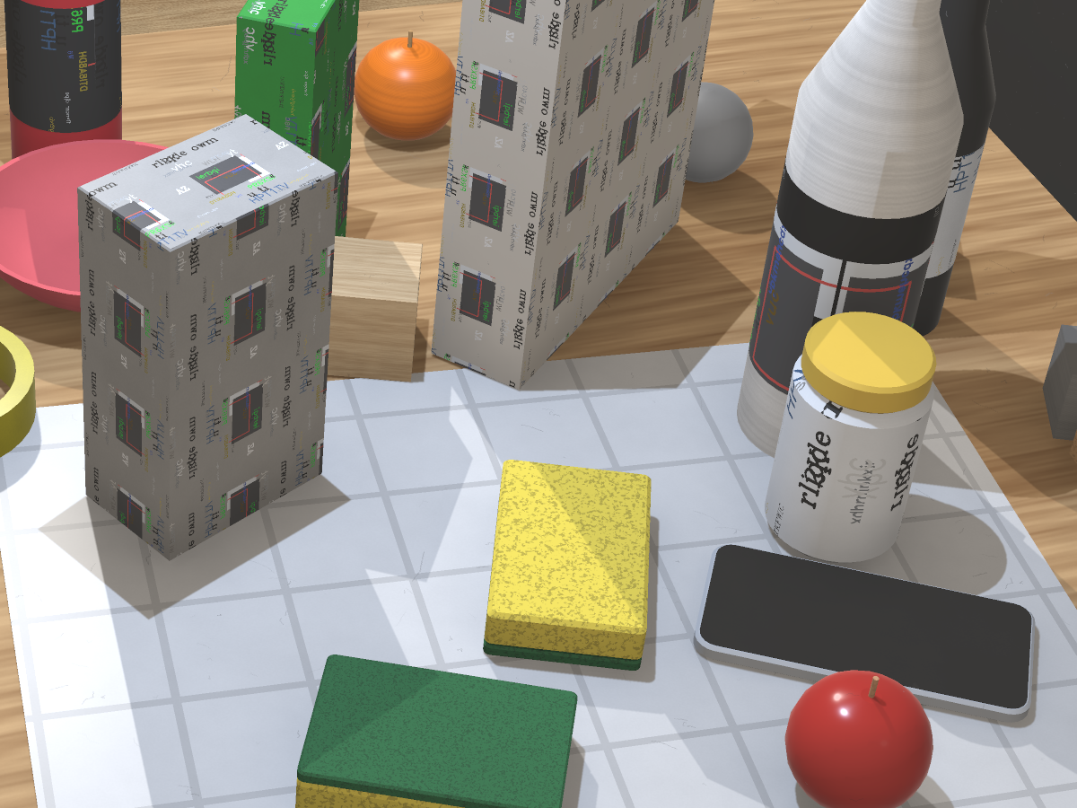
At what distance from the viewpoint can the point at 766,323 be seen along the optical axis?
3.716 ft

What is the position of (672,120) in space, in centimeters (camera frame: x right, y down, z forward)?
(7.1, -14.9, 124.2)

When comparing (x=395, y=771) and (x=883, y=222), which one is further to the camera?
(x=883, y=222)

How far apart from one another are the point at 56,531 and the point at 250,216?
19.0 cm

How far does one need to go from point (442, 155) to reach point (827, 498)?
37.8 cm

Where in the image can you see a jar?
(851, 437)

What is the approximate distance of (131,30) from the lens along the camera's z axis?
2891mm

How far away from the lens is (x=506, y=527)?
106.5 cm

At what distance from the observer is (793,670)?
104.1 centimetres

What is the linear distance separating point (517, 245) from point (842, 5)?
487mm

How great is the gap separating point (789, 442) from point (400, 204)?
323 mm

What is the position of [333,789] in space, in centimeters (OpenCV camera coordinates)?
(-8.2, 15.4, 94.3)

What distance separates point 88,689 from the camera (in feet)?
3.27

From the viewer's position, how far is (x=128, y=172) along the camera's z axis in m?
1.00

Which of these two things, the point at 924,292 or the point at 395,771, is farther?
the point at 924,292

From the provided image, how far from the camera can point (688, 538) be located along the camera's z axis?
1110mm

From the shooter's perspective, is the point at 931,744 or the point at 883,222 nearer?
the point at 931,744

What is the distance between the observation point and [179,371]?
999 millimetres

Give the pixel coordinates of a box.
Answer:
(205, 330)
